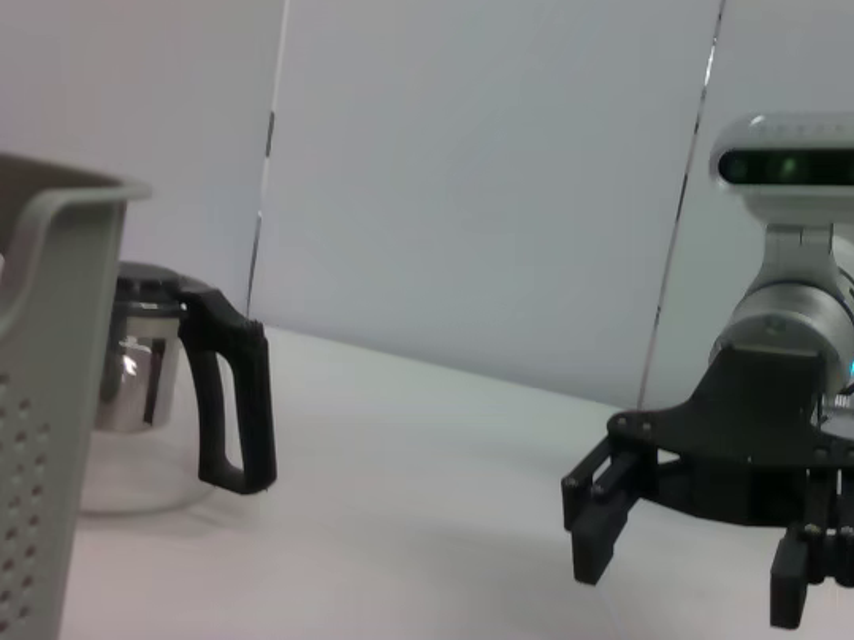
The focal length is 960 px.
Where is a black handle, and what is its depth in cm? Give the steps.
Position in the image: (213, 328)
Edge pixels: (216, 290), (244, 494)
Apparent span = √((244 - 216)² + (494 - 290)²) = 206 px
True span ≈ 11.0 cm
Depth = focal length × true span / apparent span = 960 × 11.0 / 206 = 51.3 cm
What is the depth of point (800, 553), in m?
0.337
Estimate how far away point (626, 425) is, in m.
0.405
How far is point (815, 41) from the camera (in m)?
0.815
